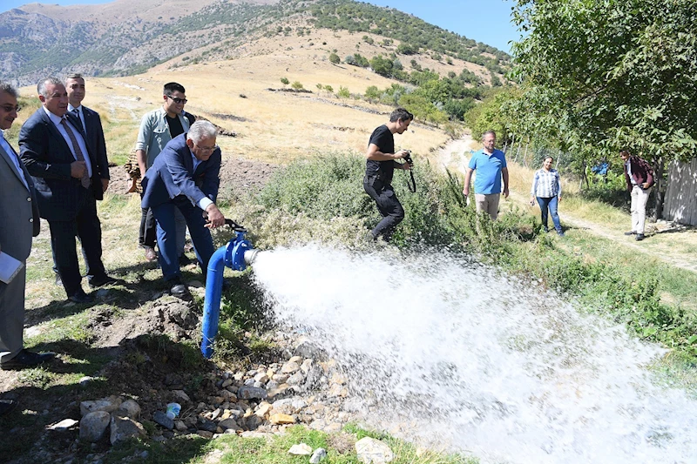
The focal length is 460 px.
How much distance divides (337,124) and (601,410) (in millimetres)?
30743

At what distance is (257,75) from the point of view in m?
68.9

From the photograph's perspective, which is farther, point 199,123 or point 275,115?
point 275,115

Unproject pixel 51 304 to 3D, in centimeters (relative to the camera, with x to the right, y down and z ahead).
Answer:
(-267, 65, 416)

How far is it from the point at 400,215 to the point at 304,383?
231cm

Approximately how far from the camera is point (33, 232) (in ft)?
10.6

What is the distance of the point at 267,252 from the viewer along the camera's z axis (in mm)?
3721

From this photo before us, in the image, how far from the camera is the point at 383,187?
5.41 m

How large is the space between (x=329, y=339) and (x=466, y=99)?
227 ft

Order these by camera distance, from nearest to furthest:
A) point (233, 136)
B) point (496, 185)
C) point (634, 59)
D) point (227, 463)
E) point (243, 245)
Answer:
point (227, 463), point (243, 245), point (496, 185), point (634, 59), point (233, 136)

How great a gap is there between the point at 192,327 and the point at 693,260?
778cm

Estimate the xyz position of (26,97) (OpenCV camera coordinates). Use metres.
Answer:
(-18.48, -7.70, 26.52)

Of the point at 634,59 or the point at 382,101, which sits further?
the point at 382,101

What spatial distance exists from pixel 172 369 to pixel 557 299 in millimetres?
3882

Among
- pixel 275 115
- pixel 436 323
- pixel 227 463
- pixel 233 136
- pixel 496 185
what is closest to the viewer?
pixel 227 463

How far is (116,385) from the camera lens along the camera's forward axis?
3037 mm

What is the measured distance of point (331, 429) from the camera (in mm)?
2990

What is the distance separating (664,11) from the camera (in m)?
8.62

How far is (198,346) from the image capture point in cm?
374

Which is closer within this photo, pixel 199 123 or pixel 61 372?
pixel 61 372

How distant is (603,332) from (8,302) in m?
4.81

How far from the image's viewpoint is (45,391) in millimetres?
2857

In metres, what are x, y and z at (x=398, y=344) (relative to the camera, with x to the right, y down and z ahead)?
(0.42, 0.95, 3.91)
